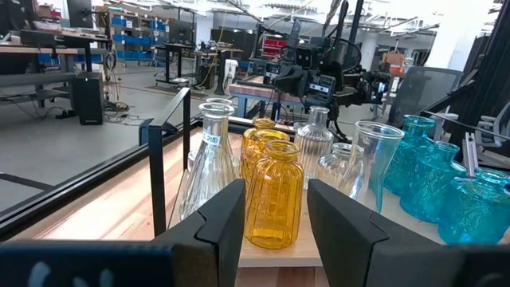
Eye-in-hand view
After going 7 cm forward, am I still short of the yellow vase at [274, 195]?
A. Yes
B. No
A
